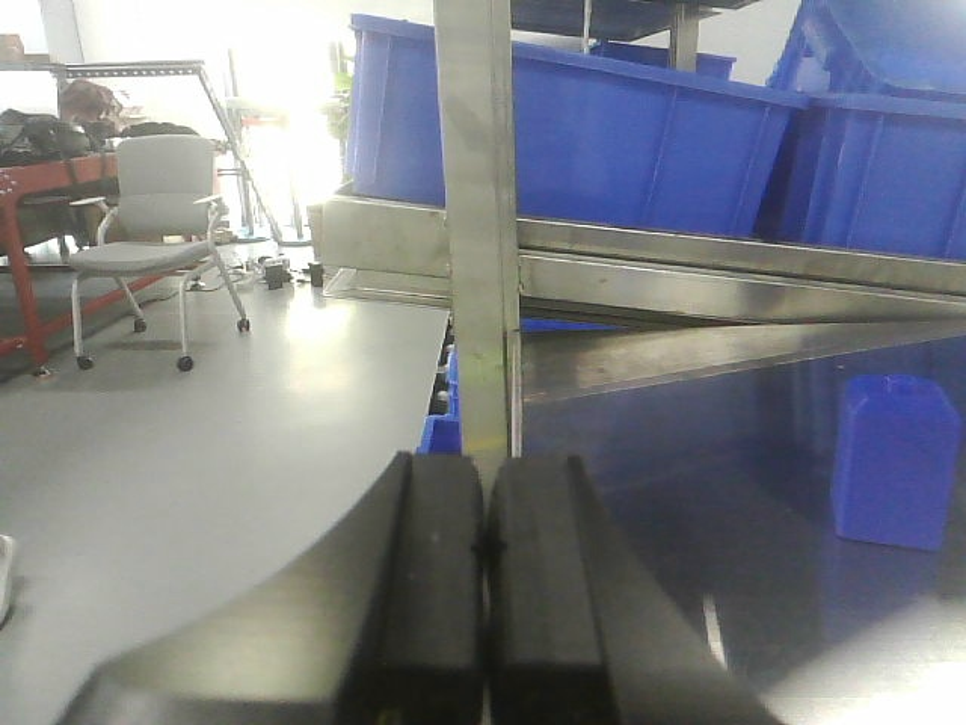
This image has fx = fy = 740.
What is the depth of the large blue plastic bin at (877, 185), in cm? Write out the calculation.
Actual size ≈ 14.7 cm
Opposite edges: (871, 249), (886, 98)
Apparent size = sqrt((886 - 871)^2 + (249 - 98)^2) = 152 px
Depth = focal length * actual size / apparent size = 740 * 14.7 / 152 = 71.6 cm
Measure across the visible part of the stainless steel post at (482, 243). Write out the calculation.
Actual size ≈ 5.9 cm
Opposite edges: (451, 245), (515, 242)
Apparent size = sqrt((515 - 451)^2 + (245 - 242)^2) = 64 px
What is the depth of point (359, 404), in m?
2.314
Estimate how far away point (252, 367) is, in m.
2.691
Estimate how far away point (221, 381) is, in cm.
259.1
